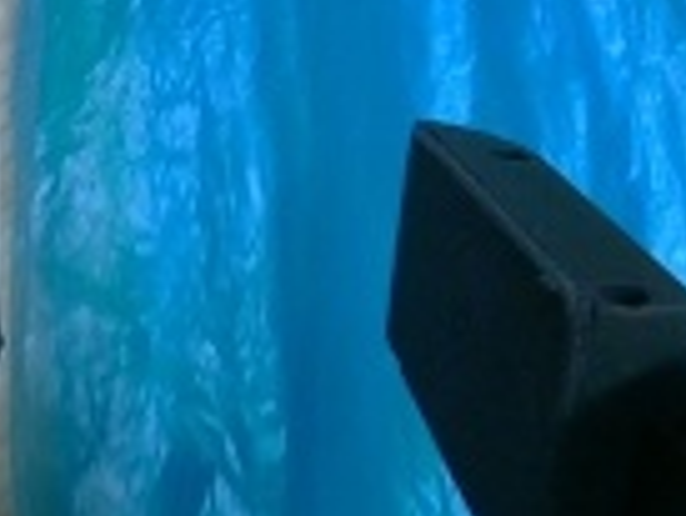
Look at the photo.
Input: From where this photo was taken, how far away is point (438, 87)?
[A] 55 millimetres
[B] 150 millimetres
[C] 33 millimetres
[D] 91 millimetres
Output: B
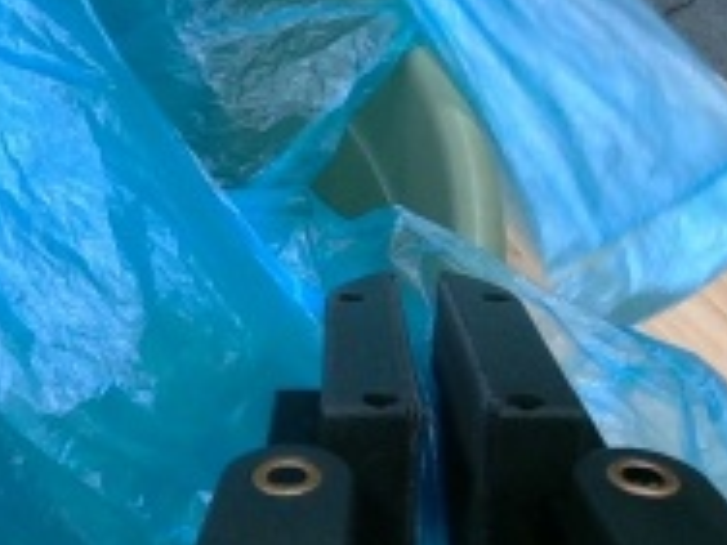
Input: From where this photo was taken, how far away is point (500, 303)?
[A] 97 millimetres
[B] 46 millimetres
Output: A
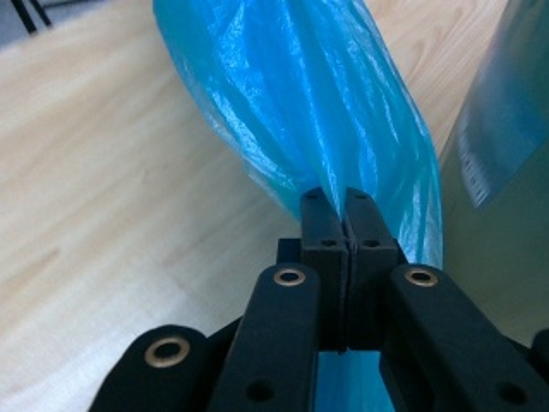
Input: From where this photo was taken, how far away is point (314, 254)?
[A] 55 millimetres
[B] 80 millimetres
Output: B
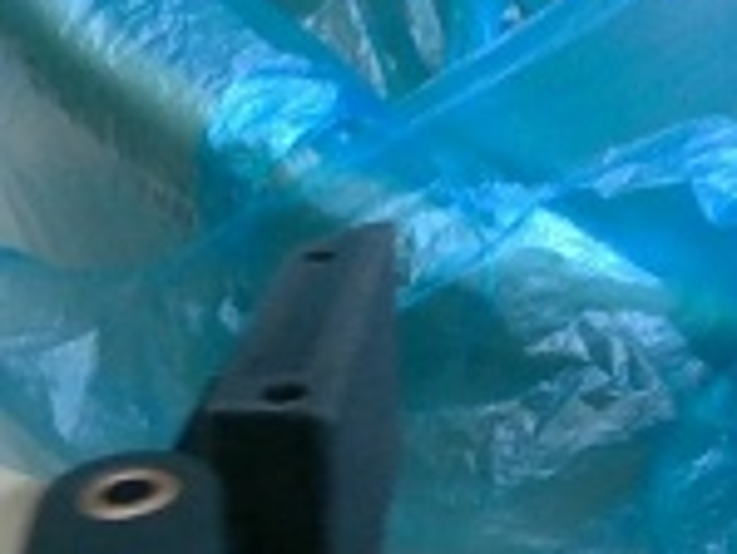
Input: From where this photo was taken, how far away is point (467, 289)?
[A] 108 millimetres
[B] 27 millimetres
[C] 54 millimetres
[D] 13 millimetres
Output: A
